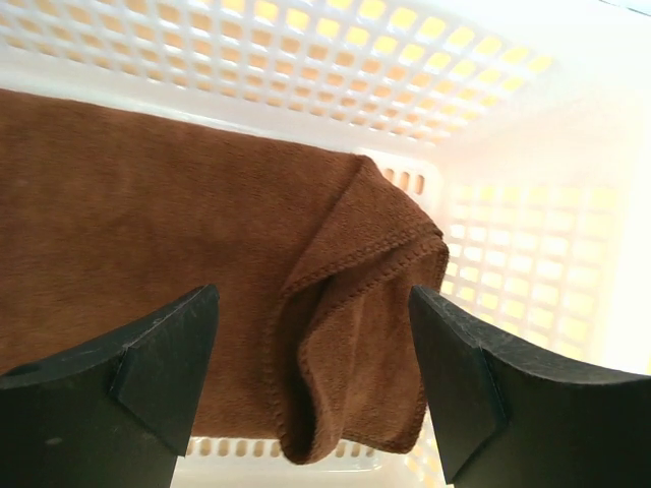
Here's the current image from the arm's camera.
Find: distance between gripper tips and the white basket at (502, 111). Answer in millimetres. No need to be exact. about 109mm
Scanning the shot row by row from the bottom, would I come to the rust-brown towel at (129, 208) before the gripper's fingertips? no
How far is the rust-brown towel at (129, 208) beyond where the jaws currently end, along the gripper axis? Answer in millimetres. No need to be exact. about 40mm
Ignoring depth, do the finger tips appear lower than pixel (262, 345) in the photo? no
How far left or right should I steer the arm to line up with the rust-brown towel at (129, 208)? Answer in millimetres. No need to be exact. 80mm to the left
